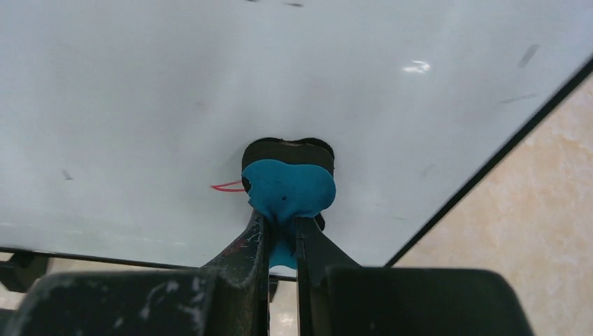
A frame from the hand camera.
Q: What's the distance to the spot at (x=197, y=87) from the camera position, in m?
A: 0.105 m
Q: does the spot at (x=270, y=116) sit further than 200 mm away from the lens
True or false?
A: false
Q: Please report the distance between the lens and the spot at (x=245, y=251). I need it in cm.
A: 8.9 cm
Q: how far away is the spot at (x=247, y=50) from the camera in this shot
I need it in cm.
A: 9.4 cm
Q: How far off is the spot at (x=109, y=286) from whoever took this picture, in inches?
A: 1.3 in
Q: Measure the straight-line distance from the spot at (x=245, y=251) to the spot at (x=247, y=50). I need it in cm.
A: 6.1 cm
